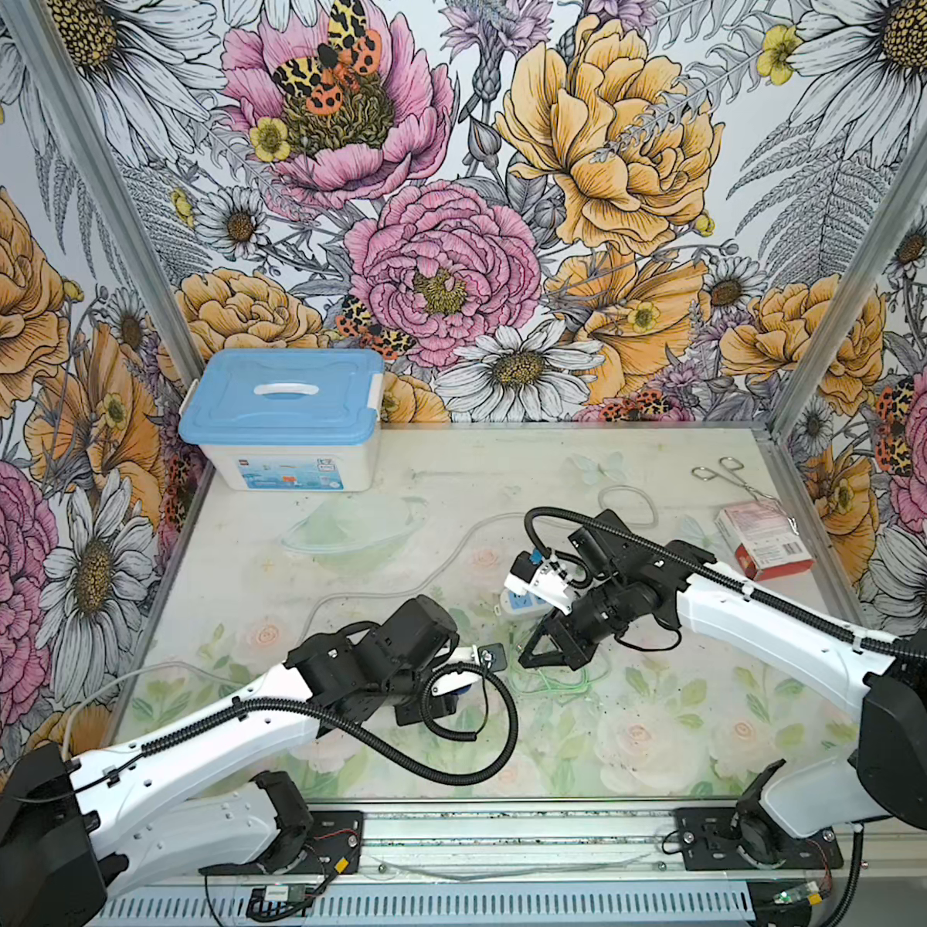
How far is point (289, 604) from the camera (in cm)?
98.0
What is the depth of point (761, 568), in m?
0.975
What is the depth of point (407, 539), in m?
1.065
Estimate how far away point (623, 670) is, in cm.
90.8
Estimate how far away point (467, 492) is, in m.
1.134
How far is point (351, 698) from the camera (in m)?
0.542
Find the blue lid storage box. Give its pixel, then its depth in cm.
(269, 439), 99.0 cm
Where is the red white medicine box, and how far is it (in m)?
(765, 544), 1.002 m
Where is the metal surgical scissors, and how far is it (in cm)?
(731, 466), 117.1 cm
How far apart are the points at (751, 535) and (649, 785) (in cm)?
45.3
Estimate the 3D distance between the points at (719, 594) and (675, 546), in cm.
8.3
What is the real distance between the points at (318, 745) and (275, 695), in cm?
37.0
